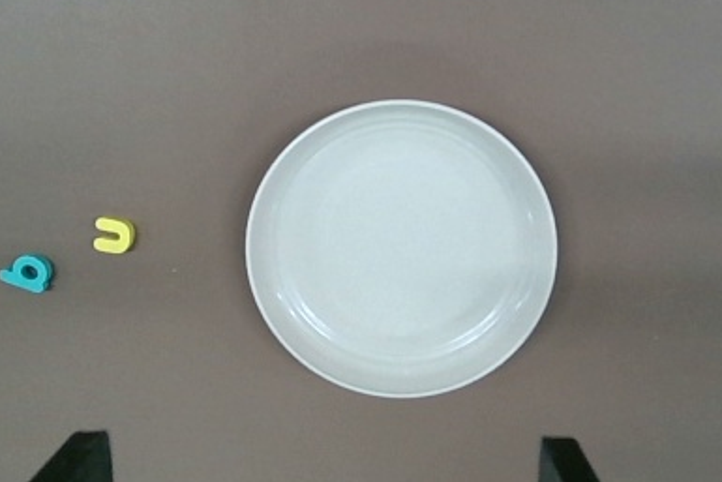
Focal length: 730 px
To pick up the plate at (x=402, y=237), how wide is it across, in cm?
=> 19.7 cm
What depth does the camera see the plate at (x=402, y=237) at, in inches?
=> 19.0 in
